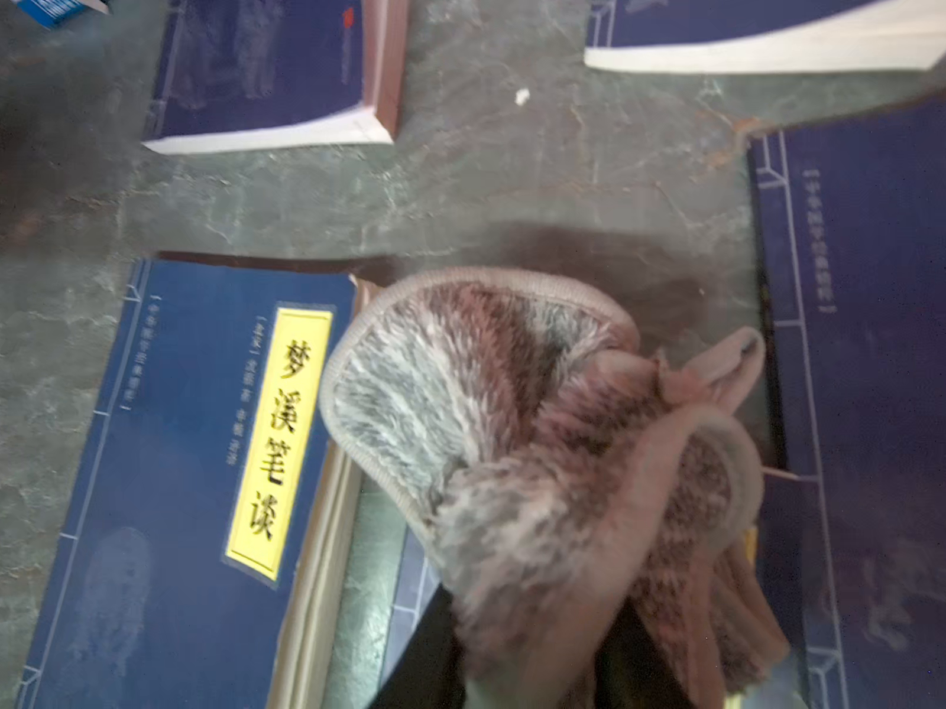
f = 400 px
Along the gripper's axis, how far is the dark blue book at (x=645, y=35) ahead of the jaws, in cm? 13.5 cm.
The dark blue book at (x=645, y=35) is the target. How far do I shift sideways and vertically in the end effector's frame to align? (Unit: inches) 1.8 in to the right, then 4.8 in up.
